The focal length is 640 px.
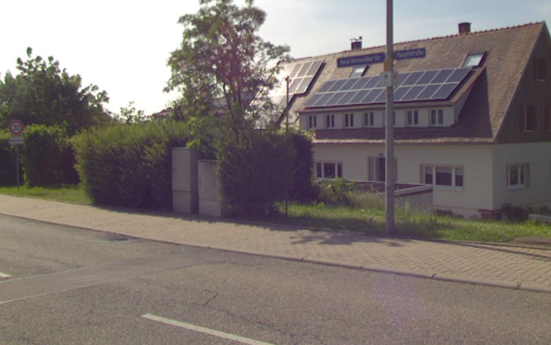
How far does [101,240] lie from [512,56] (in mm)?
30142

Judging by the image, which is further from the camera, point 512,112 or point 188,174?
point 512,112

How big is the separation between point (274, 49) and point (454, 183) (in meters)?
22.6

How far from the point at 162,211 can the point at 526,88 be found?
87.4 feet

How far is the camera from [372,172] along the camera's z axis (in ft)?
130

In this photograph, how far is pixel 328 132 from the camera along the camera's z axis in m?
41.6

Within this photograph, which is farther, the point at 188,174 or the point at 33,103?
the point at 33,103

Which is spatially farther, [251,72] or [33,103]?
[33,103]

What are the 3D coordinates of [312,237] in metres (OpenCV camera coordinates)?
(0.61, 1.05, 10.79)

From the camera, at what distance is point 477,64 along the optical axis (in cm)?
3699

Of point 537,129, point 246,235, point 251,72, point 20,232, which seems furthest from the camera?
point 537,129

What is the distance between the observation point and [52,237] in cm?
1206

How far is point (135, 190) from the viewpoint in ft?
52.8

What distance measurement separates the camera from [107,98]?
42.1 metres

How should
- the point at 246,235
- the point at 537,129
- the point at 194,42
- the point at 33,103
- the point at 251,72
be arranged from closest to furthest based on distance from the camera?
the point at 246,235 → the point at 194,42 → the point at 251,72 → the point at 537,129 → the point at 33,103

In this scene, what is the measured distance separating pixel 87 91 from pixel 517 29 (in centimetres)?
2666

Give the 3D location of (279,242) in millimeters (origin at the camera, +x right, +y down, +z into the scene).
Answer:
(46, 1099, 10379)

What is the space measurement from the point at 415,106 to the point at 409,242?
27.9 meters

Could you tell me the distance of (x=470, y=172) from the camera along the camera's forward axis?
3440cm

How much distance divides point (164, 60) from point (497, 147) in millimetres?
22800

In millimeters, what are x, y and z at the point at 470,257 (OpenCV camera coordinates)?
(2562, 1073, 8663)

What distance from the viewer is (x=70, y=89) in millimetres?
41540

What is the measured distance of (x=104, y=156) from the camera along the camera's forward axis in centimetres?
1709
